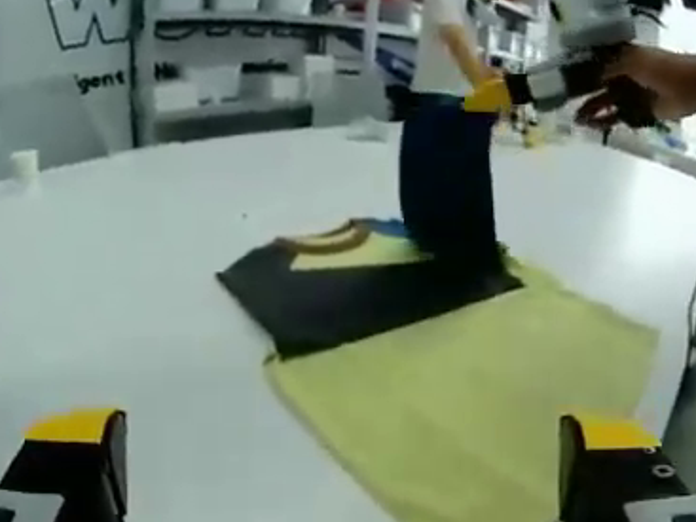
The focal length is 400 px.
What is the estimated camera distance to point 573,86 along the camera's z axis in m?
0.285

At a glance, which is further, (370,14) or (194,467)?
(370,14)

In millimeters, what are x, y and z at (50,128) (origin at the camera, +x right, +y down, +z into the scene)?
(-907, -388, 930)

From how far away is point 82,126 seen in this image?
1094 mm

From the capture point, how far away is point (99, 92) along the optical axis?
80.32 inches

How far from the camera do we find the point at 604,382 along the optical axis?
1.008ft

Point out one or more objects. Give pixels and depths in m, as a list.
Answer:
- dark blue column (448, 175): 0.381 m
- cup (25, 166): 0.652 m
- yellow-green template mat (476, 403): 0.294 m
- white table (116, 279): 0.414 m
- dark garment (340, 289): 0.428 m

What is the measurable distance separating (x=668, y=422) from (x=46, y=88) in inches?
62.30

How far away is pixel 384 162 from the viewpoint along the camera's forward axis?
94.3cm

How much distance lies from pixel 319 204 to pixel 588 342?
1.511ft

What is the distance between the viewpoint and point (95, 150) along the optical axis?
1142 mm

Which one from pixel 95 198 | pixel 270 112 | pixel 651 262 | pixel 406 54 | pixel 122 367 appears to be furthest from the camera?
pixel 406 54

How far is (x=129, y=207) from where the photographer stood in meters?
0.609

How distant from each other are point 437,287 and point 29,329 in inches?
17.60

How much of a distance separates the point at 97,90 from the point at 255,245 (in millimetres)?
2353

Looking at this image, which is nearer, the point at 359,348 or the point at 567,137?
the point at 359,348

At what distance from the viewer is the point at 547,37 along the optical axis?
421.4 centimetres

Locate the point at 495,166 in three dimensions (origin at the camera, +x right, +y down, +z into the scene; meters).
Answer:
(0.391, -0.248, 0.996)
